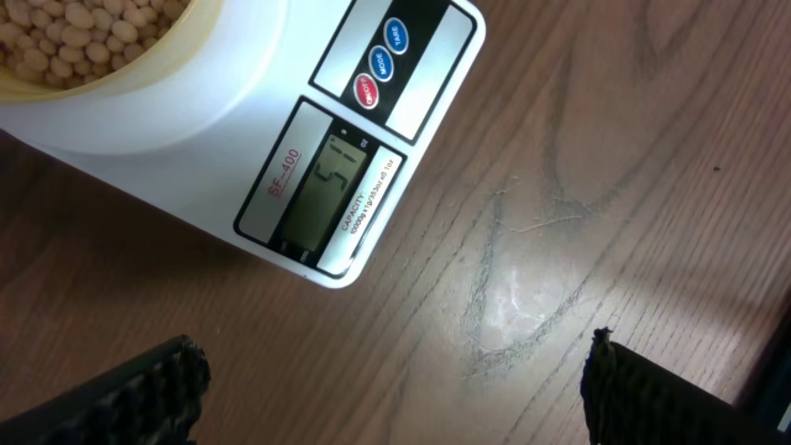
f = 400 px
How far apart sideways are the gripper tips and the scale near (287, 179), and in what direction?
50 millimeters left

How far forward, along the gripper's axis, is the scale from the tips of the jaws?
101 millimeters

